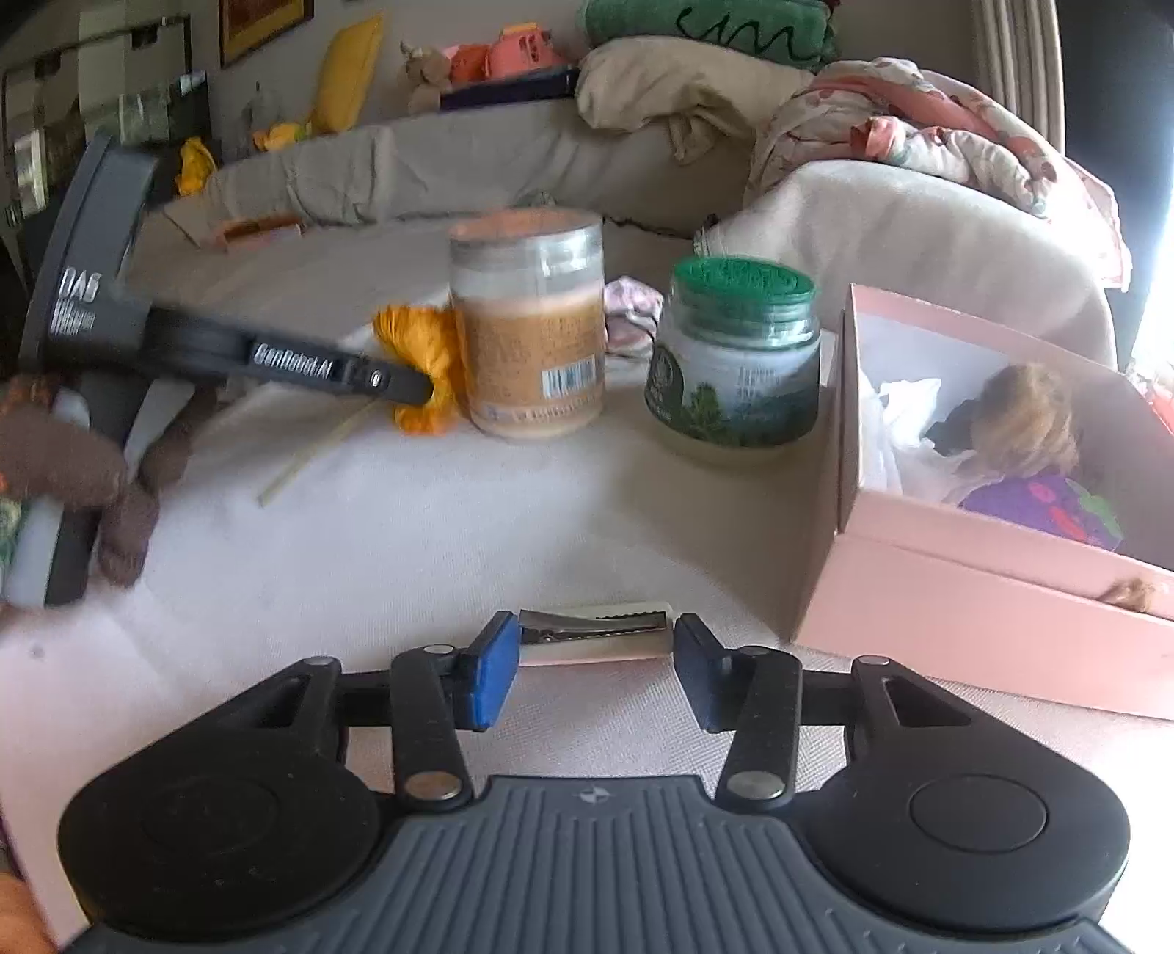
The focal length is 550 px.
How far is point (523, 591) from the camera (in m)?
0.191
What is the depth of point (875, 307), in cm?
26.0
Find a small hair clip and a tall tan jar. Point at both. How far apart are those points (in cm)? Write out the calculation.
Small hair clip: at (596, 624), depth ≈ 15.5 cm
Tall tan jar: at (533, 331), depth ≈ 22.8 cm
Difference across the image ≈ 11.2 cm
Depth difference = 22.8 - 15.5 = 7.3 cm
Total distance = sqrt(difference across the image^2 + depth difference^2) = sqrt(11.2^2 + 7.3^2) = 13.4 cm
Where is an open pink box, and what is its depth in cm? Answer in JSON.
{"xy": [975, 588], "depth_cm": 12.8}
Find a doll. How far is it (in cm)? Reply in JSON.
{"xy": [1026, 453], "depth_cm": 14.6}
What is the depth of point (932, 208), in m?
0.283
